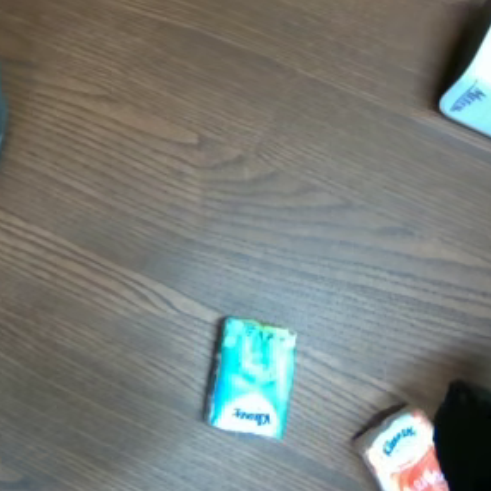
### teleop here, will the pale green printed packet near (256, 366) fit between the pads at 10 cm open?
yes

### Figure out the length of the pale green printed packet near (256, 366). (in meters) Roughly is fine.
Around 0.07 m, longest side.

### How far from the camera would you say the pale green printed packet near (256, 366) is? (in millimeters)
Close to 386 mm.

